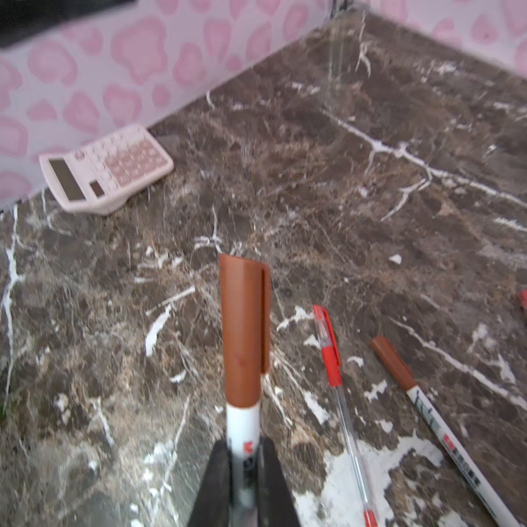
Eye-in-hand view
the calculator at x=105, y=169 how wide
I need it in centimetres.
14.8
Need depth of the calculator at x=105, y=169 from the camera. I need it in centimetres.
38.9
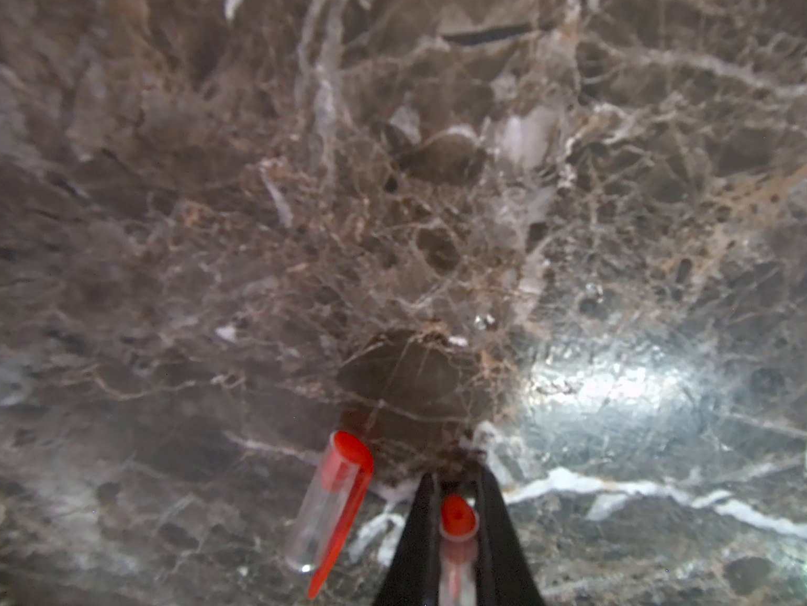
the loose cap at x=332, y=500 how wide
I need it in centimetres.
1.4
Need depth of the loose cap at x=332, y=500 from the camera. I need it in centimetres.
8.8
